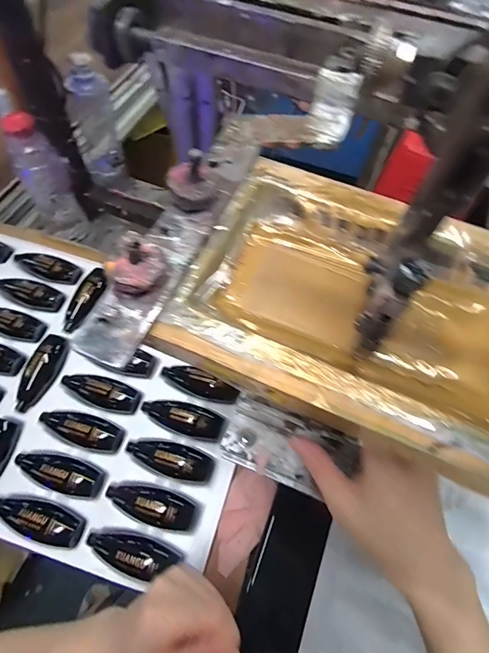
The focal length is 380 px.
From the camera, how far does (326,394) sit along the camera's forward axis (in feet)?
0.63

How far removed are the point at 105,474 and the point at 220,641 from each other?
0.857ft

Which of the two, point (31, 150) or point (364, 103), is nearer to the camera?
point (364, 103)

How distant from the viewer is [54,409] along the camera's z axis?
0.48 m

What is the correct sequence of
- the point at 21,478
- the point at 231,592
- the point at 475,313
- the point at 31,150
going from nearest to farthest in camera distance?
the point at 475,313 < the point at 231,592 < the point at 21,478 < the point at 31,150

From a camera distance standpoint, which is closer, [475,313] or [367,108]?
[475,313]

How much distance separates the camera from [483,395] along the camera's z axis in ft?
0.72

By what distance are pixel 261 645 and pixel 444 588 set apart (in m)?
0.40

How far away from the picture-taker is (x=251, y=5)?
0.31 metres

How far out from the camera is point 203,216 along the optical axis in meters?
0.24

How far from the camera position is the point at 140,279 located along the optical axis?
20.0 cm

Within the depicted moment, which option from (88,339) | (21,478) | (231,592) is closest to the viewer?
(88,339)

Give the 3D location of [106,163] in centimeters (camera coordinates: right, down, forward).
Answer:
(-22.5, -26.4, 61.4)

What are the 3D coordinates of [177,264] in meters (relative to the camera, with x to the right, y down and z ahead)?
(-0.039, -0.036, 0.219)

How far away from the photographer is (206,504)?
427 mm

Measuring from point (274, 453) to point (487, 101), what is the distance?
28.3 cm

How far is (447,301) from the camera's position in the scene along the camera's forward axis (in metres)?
0.25

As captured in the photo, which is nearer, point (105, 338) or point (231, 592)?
point (105, 338)

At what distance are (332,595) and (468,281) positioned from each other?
33.9 centimetres

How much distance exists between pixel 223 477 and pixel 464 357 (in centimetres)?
30.4

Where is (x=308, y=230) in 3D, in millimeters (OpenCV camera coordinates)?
(45, -68, 267)

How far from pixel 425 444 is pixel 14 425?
1.533 ft

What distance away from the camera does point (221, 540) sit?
0.42 m
